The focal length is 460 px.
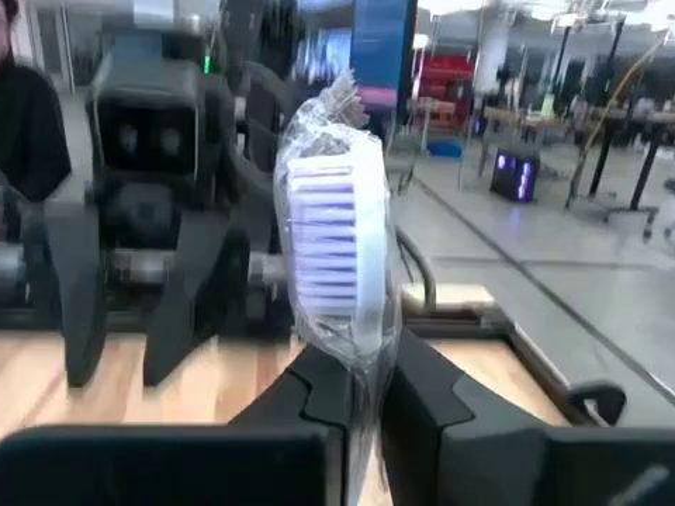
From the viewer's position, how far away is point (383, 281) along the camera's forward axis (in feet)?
0.27

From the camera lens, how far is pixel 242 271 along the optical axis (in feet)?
0.68

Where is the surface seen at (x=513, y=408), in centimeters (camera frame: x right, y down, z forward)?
(2.5, 2.2, 6.4)

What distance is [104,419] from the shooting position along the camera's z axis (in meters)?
0.46

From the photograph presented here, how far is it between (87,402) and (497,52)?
17.892 feet

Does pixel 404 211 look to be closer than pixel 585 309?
No

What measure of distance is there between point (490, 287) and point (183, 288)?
2911mm

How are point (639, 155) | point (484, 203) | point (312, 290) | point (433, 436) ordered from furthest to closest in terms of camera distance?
point (639, 155)
point (484, 203)
point (312, 290)
point (433, 436)

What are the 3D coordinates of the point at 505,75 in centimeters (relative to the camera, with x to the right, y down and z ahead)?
(181.1, -192.3, 500.4)

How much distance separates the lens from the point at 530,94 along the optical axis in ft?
16.20

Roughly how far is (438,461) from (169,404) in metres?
0.49

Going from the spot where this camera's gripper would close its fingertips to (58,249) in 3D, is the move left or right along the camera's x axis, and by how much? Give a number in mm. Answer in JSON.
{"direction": "left", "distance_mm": 110}

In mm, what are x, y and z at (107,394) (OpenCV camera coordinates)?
(-254, 156, 490)

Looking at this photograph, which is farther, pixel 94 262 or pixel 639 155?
pixel 639 155

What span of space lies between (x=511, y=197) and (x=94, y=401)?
4.95 m

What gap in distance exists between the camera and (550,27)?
471.1cm

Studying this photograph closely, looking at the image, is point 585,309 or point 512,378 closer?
point 512,378

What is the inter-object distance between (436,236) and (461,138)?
2380mm

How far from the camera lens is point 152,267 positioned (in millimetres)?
206

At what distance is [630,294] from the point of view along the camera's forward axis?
301.9 cm

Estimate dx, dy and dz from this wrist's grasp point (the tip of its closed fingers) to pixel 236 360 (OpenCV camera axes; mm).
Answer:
(-133, 117, 461)

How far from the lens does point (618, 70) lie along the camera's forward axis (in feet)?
14.79

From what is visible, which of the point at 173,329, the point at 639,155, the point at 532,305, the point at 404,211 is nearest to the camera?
the point at 173,329

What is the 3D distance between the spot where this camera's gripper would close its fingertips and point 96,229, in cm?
12.5

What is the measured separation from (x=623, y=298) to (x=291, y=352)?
2.99 metres

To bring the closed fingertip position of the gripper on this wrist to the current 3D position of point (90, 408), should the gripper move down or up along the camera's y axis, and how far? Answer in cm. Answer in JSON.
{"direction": "down", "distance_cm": 14.5}

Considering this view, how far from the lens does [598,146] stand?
5007 mm
